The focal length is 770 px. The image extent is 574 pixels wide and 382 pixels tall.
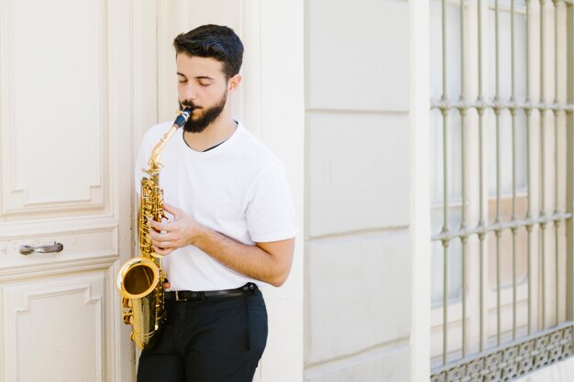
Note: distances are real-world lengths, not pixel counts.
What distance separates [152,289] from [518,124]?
3.14 m

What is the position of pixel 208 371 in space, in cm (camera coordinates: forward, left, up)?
(257, 26, -60)

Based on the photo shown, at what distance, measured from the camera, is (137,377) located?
2.75 metres

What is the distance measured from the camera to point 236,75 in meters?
2.71

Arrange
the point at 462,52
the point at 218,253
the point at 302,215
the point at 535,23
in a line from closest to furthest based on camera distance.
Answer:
the point at 218,253 → the point at 302,215 → the point at 462,52 → the point at 535,23

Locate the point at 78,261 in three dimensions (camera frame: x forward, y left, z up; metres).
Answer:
(3.03, 0.82, -0.28)

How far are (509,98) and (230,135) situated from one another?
2.60 metres

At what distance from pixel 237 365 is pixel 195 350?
16 centimetres

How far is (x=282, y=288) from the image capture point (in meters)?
3.32

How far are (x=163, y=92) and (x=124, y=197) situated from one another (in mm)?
469

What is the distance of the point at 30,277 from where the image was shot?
293 cm

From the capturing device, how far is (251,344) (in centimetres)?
265

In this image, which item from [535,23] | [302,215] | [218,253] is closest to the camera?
[218,253]

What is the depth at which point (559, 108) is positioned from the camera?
4.93 meters

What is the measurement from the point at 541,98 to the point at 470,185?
2.89 ft

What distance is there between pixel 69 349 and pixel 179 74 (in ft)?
3.94

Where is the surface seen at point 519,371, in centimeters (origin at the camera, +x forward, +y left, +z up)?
(469, -141, -110)

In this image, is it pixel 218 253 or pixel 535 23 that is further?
pixel 535 23

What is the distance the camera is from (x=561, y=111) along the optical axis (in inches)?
197

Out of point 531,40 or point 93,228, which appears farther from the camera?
point 531,40

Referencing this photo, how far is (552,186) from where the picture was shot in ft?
16.5

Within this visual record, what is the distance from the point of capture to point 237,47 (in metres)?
2.69

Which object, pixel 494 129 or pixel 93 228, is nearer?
pixel 93 228
